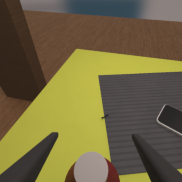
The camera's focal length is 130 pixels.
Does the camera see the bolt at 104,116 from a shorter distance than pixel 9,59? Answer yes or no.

yes

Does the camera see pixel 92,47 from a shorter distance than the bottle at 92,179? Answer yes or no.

no

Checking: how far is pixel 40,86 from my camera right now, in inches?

about 54.9 inches

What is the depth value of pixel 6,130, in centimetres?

about 131.2 centimetres

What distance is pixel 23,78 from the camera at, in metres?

about 1.327 metres

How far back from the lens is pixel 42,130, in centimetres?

about 32.4 centimetres

